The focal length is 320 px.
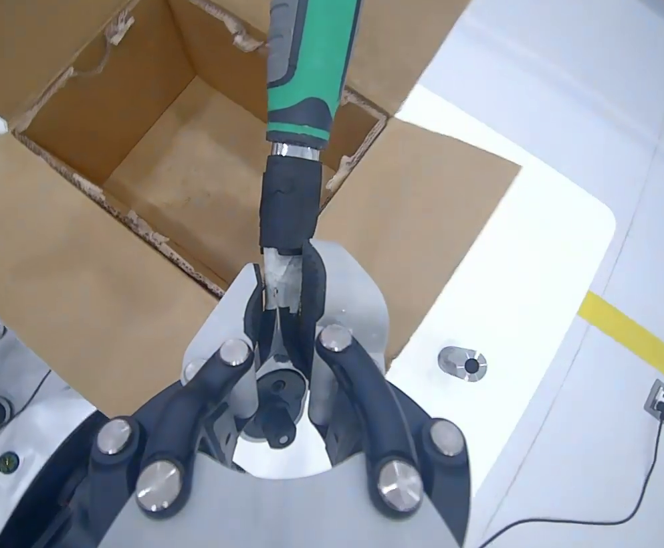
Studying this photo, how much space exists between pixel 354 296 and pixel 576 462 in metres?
1.353

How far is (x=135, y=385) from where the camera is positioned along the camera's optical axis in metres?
0.237

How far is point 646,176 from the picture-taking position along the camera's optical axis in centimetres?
125.0

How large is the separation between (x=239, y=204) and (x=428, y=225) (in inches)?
10.66

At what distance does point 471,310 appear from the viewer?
0.465 meters

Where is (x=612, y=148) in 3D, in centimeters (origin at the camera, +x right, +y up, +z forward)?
(106.9, 47.0, 124.8)

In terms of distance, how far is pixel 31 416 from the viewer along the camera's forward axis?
621mm

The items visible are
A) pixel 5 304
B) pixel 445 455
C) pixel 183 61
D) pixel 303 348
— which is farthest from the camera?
pixel 183 61

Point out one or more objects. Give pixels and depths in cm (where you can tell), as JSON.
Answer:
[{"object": "black cable", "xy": [547, 520]}, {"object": "box", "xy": [43, 251], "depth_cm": 24.3}]

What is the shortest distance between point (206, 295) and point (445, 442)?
0.234 metres

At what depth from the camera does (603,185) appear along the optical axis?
48.20 inches

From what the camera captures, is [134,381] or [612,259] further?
[612,259]

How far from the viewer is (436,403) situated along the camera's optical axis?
449mm

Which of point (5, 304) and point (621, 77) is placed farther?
point (621, 77)

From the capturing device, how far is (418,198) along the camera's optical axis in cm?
27.1

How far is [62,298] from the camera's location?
237 millimetres

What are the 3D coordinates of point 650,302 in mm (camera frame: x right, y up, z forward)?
(1113, -102, 1187)

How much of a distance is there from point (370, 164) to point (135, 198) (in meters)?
0.331
